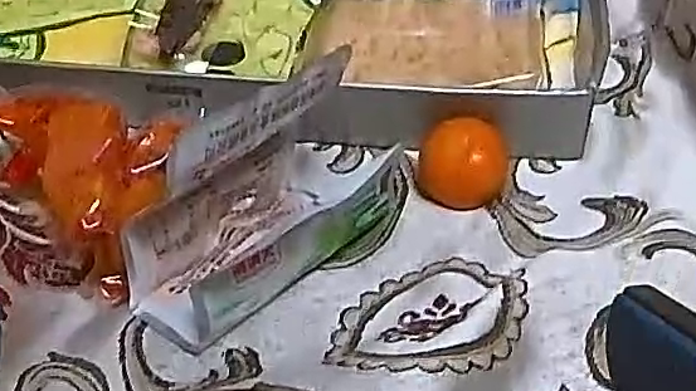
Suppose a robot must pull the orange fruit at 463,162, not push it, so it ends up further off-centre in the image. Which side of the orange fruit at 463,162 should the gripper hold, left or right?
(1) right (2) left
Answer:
1
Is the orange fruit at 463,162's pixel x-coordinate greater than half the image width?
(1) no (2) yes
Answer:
2
